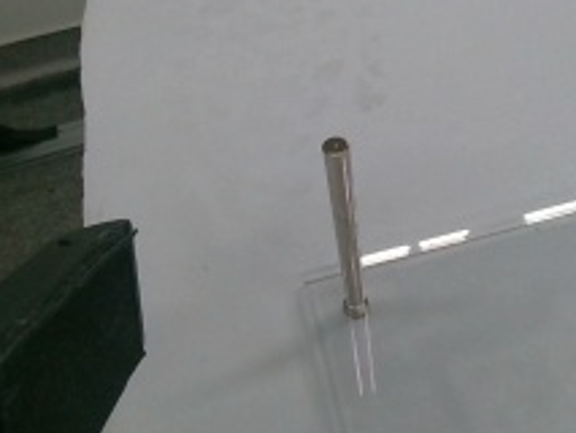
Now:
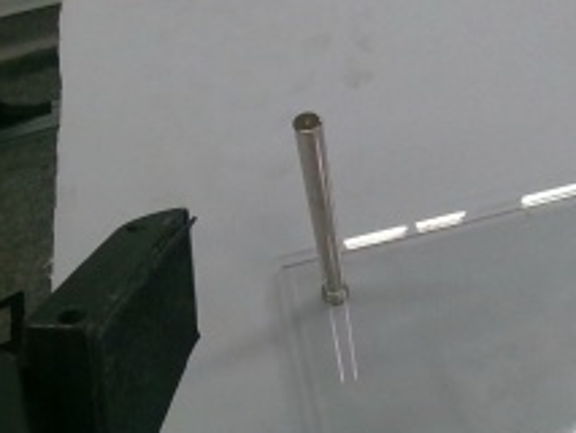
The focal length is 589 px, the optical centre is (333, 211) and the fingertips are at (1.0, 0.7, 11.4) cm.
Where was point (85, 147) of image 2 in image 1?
[110, 171]
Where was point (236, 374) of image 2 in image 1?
[262, 387]
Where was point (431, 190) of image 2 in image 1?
[443, 208]
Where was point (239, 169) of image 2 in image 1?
[259, 190]
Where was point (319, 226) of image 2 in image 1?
[343, 243]
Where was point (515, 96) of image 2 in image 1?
[520, 115]
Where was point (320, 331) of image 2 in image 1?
[342, 344]
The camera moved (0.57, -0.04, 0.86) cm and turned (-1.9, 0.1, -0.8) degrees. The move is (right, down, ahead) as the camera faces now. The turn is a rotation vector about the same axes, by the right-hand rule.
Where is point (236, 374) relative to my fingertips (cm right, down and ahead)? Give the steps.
Match in image 1: (262, 387)
Lens distortion: small
Without the rotation = (262, 387) rotated by (1.9, -0.1, 0.8) degrees = (259, 365)
Disparity in x = 259 − 236 = 23 px
Pixels from centre = 259 − 333 = -74 px
Depth = (focal length × move right − pixels from centre × move ahead) ÷ disparity = (589 × 0.57 − (-74) × 0.86) ÷ 23 = (335.73 − (-63.64)) ÷ 23 = 399.37 ÷ 23 = 17.4 cm
Right of the camera = (x − centre x) × depth ÷ focal length = (236 − 333) × 17.4 ÷ 589 = -2.9 cm
Down from the camera = (y − centre y) × depth ÷ focal length = (374 − 211) × 17.4 ÷ 589 = 4.8 cm
From the fingertips = (right, down, depth) − fingertips = (-2.9, 4.8, 17.4) − (1.0, 0.7, 11.4) = (-3.9, 4.1, 6.0) cm
If I closed now, would that point be between the fingertips? no
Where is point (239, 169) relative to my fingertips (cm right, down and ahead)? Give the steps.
Match in image 1: (259, 190)
Lens distortion: small
Without the rotation = (259, 190) rotated by (1.9, -0.1, 0.8) degrees = (258, 169)
Disparity in x = 258 − 239 = 19 px
Pixels from centre = 258 − 333 = -75 px
Depth = (focal length × move right − pixels from centre × move ahead) ÷ disparity = (589 × 0.57 − (-75) × 0.86) ÷ 19 = (335.73 − (-64.5)) ÷ 19 = 400.23 ÷ 19 = 21.1 cm
Right of the camera = (x − centre x) × depth ÷ focal length = (239 − 333) × 21.1 ÷ 589 = -3.4 cm
Down from the camera = (y − centre y) × depth ÷ focal length = (169 − 211) × 21.1 ÷ 589 = -1.5 cm
From the fingertips = (right, down, depth) − fingertips = (-3.4, -1.5, 21.1) − (1.0, 0.7, 11.4) = (-4.4, -2.2, 9.7) cm
If I closed now, would that point be between the fingertips? no
